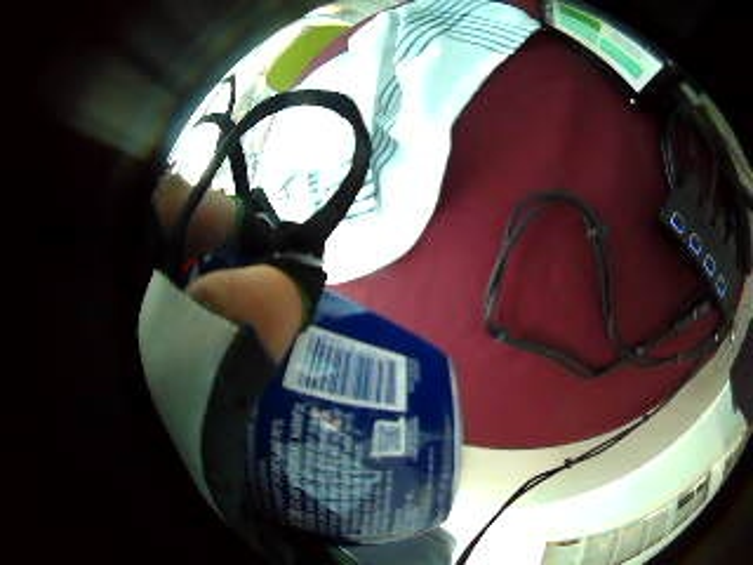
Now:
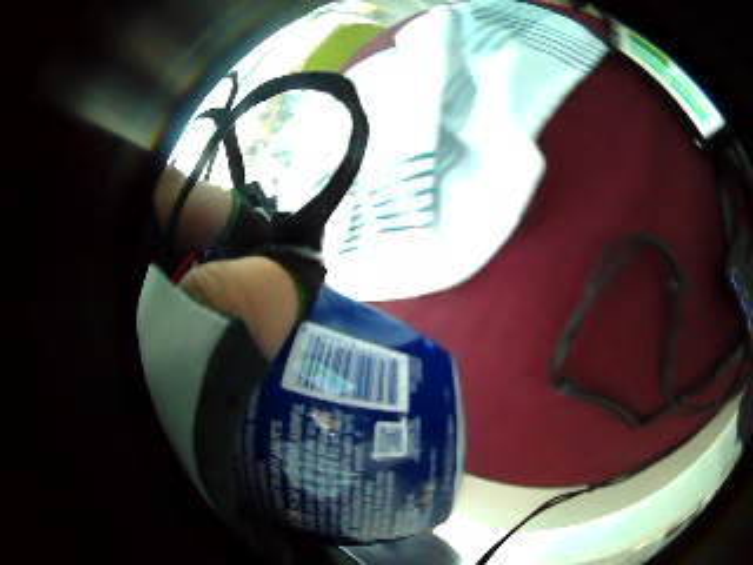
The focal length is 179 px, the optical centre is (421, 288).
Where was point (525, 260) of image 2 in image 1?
[448, 231]
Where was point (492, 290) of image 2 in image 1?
[425, 260]
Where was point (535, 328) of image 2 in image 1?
[464, 288]
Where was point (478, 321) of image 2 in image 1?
[419, 288]
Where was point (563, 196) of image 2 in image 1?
[476, 174]
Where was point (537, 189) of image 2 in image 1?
[454, 172]
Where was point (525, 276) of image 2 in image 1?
[449, 245]
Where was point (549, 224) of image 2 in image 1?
[465, 200]
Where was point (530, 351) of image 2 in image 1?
[464, 309]
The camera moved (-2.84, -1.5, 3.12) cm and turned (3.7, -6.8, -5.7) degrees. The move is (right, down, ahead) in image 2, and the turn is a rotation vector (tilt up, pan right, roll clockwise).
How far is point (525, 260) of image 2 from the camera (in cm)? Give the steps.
In image 1: (448, 231)
Lens distortion: too large to triangulate
Estimated depth ≈ 11.0 cm
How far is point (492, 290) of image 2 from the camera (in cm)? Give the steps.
In image 1: (425, 260)
Lens distortion: small
Without the rotation = (425, 260) rotated by (-3.7, 6.8, 5.7) degrees = (448, 273)
Shift in x = 448 - 492 = -44 px
Pixels from centre = 448 - 421 = 27 px
Depth = (focal length × move right - pixels from centre × move ahead) / shift = (179 × (-2.84) - 27 × 3.12) / (-44) = (-508.36 - 84.24) / (-44) = -592.6 / (-44) = 13.5 cm
